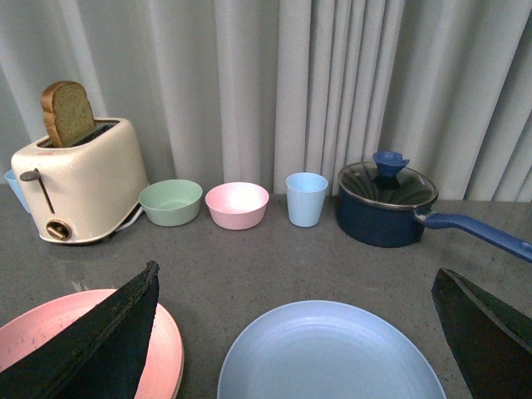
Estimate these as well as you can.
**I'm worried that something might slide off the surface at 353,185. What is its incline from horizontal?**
4 deg.

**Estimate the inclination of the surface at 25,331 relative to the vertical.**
54 deg.

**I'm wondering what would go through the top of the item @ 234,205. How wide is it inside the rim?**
112 millimeters.

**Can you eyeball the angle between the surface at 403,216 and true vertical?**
0 deg.

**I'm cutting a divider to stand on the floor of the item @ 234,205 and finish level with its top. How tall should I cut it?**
40 millimeters.

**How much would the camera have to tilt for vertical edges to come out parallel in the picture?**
30 deg.

